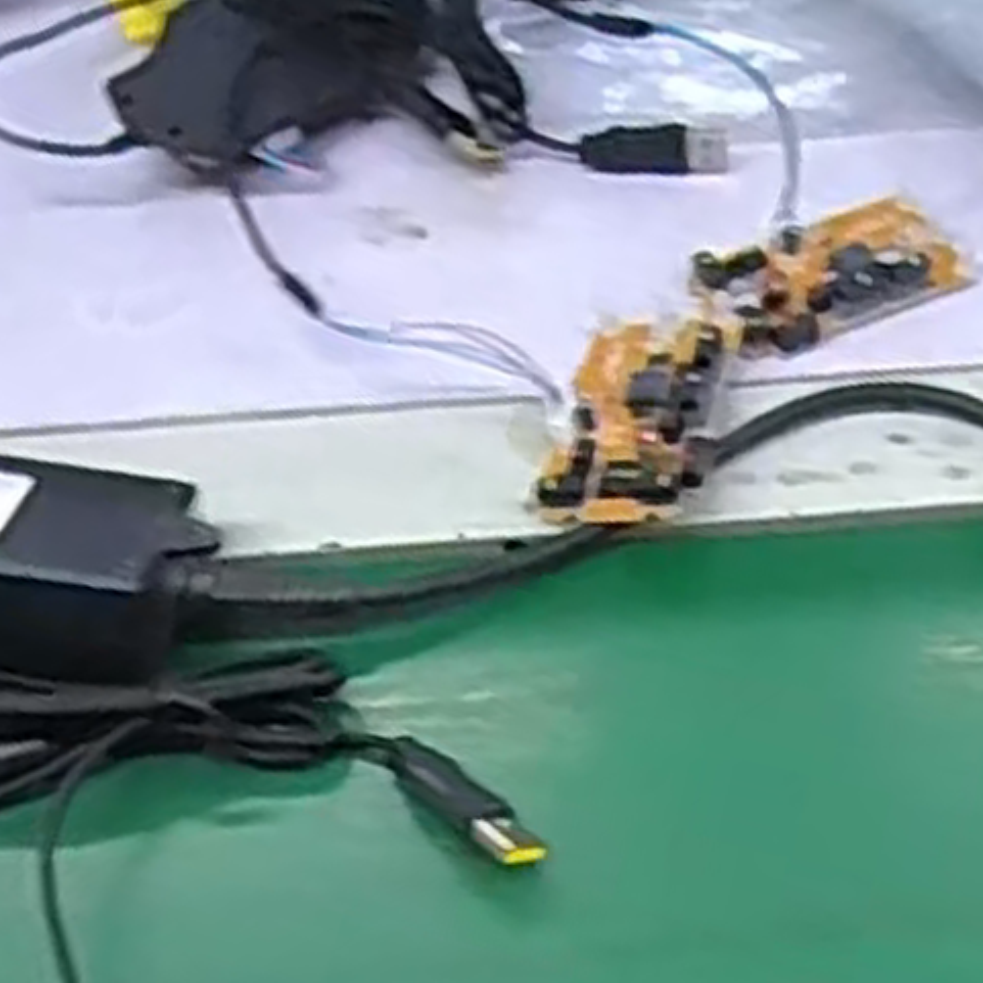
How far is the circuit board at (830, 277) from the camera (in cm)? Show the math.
Endpoints: (707, 313), (951, 240)
Real size: about 7.5 cm
Size in pixels = sqrt((951 - 707)^2 + (313 - 240)^2) = 255 px
Focal length: about 1620 px
Depth = focal length * real size / size in pixels = 1620 * 7.5 / 255 = 47.6 cm
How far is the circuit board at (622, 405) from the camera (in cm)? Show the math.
Endpoints: (680, 316), (602, 525)
Real size: about 6.0 cm
Size in pixels = sqrt((680 - 602)^2 + (525 - 316)^2) = 223 px
Depth = focal length * real size / size in pixels = 1620 * 6.0 / 223 = 43.6 cm
